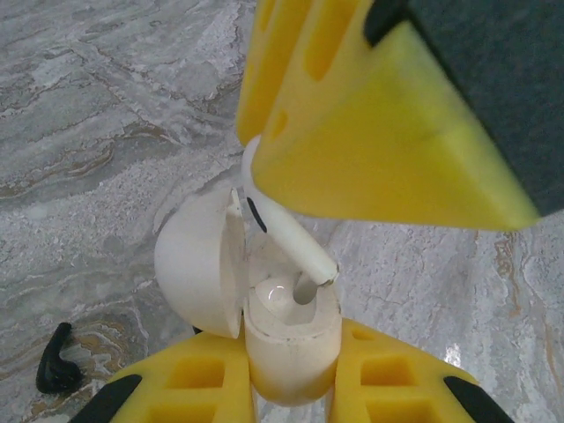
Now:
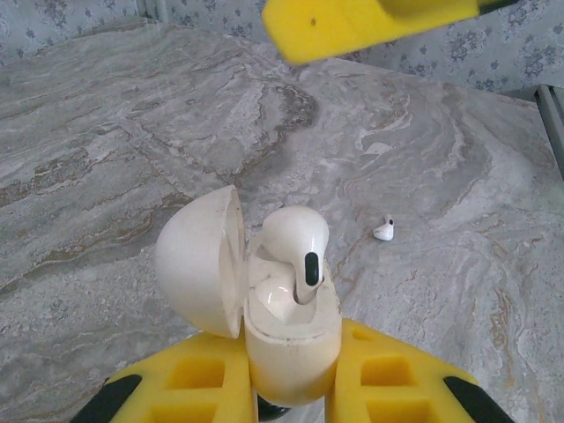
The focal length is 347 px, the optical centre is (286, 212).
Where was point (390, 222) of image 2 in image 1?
hidden
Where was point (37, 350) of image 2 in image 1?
out of view
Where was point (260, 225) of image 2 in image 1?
[238, 156]
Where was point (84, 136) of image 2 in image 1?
[28, 60]
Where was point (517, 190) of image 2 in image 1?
hidden
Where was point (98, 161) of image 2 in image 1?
[46, 88]
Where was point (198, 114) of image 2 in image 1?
[165, 36]
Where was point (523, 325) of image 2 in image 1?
[529, 252]
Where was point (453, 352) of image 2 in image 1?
[455, 283]
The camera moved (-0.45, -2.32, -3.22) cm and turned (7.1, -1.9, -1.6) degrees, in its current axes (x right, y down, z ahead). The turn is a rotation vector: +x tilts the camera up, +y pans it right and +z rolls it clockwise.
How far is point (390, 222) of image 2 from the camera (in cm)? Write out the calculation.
In image 1: hidden, so can't triangulate
Estimated depth: about 29.3 cm
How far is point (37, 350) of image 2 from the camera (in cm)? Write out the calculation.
In image 1: out of view, so can't triangulate
Estimated depth: about 20.9 cm
